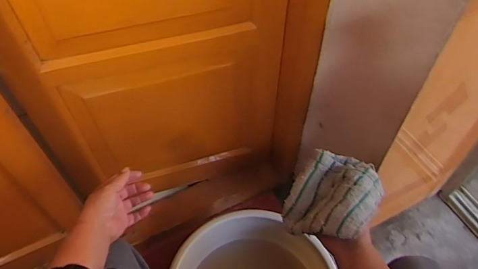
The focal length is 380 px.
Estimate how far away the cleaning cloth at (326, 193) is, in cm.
61.7
